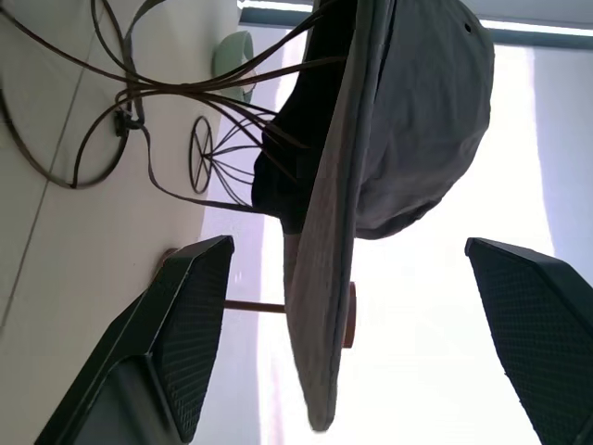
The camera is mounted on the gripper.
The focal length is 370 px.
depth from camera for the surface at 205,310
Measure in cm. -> Close to 8.0cm.
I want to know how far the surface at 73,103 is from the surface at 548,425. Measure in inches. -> That's roughly 12.9in.
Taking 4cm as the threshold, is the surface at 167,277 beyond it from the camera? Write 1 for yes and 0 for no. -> 1
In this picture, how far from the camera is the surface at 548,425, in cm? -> I'd say 7.0cm.
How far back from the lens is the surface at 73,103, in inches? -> The surface at 73,103 sits about 10.9in away.
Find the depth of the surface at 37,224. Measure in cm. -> 25.5cm or so.
